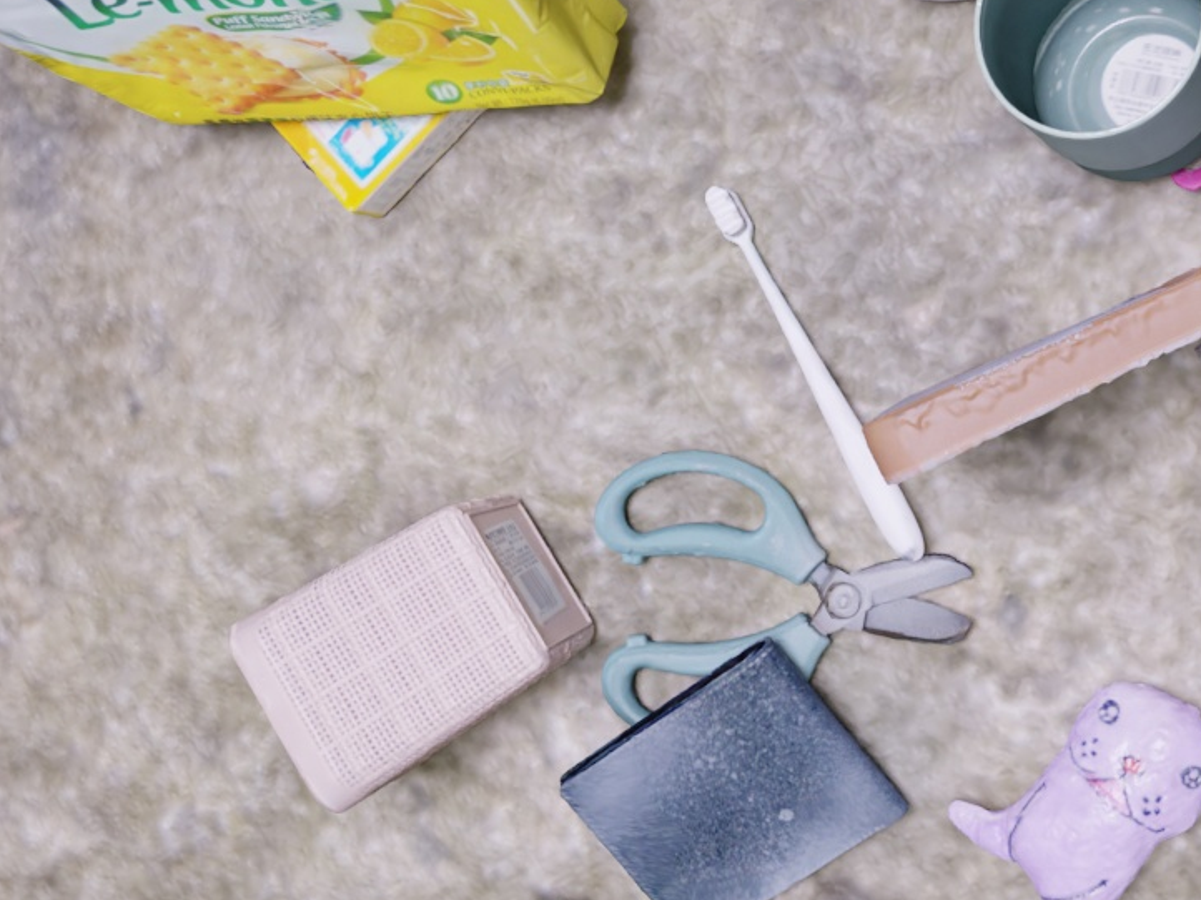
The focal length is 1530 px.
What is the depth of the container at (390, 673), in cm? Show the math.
Edges: (273, 726), (556, 558)
Physical size ≈ 14.0 cm
Size in the image = √((556 − 273)² + (726 − 558)²) = 329 px
Distance = focal length × physical size ÷ size in the image = 1530 × 14.0 ÷ 329 = 65.1 cm
